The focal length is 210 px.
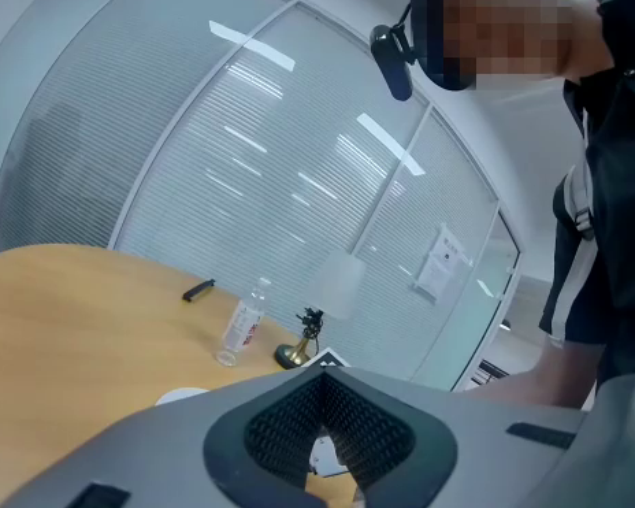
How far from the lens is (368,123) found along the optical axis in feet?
3.561

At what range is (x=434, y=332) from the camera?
1.461m

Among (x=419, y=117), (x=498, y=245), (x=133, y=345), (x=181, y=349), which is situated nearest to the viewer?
(x=133, y=345)

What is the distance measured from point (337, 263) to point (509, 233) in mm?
2328

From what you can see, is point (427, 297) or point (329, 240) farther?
point (427, 297)

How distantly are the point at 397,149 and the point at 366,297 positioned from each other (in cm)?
93.6

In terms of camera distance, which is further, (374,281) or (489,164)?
(489,164)

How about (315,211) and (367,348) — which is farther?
(367,348)

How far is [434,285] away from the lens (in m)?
1.384

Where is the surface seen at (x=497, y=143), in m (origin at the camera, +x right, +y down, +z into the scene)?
(1.714, -1.084, 1.475)

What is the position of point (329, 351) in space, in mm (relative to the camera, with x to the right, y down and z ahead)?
(17, 142, 283)

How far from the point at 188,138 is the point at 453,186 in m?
1.706

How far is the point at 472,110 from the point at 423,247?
136.5 cm

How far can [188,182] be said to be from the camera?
0.857 metres

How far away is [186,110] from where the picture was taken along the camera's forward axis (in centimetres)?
79.6

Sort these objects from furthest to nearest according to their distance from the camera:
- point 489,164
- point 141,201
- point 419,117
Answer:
point 489,164
point 419,117
point 141,201

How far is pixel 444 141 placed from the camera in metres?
1.275

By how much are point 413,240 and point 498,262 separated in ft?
4.378

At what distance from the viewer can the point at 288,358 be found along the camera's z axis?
1.940 feet

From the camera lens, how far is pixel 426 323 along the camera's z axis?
1.414m

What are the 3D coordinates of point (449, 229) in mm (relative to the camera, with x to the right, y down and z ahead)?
(973, -189, 1371)

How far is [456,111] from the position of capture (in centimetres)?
128.5

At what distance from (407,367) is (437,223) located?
3.692 ft
